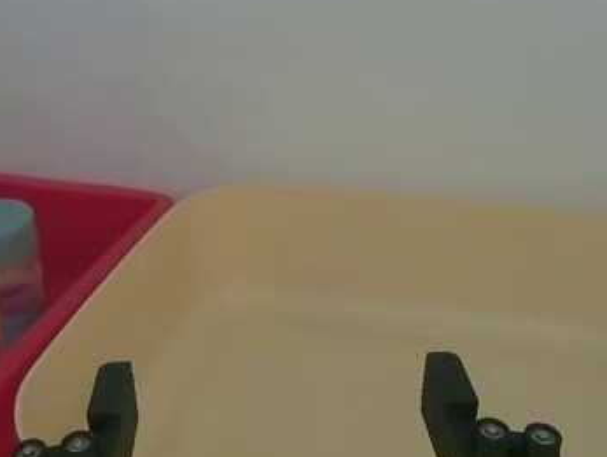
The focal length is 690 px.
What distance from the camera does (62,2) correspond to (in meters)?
0.40

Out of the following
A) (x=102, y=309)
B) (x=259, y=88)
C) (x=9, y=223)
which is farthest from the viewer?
(x=259, y=88)

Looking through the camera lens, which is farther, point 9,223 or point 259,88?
point 259,88

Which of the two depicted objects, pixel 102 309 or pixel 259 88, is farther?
pixel 259 88

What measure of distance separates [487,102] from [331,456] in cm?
20.1

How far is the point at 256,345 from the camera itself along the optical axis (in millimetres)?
386

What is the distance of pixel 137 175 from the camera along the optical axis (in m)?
0.45

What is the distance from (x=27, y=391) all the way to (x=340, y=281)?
0.22 meters

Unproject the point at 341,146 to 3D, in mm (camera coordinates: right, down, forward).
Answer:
(22, -48, 406)

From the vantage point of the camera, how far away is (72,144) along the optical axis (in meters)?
0.44

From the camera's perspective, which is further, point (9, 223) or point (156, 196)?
point (156, 196)

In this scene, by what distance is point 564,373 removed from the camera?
1.165ft

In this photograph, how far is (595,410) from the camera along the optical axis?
332mm

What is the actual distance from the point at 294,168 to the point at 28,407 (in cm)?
22.7

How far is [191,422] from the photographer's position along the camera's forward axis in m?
0.33

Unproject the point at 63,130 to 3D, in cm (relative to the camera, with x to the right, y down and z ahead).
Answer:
(-15.8, -6.5, 44.2)

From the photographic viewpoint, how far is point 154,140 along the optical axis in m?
0.43

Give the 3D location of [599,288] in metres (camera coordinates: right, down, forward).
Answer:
(0.159, 0.032, 0.383)

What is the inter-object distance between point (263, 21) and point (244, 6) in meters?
0.01

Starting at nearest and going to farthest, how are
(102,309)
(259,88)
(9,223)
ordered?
1. (102,309)
2. (9,223)
3. (259,88)

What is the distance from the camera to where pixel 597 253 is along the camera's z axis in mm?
378

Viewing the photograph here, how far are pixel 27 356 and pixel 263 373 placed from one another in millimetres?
134

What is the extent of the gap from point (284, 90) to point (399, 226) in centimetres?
10.3
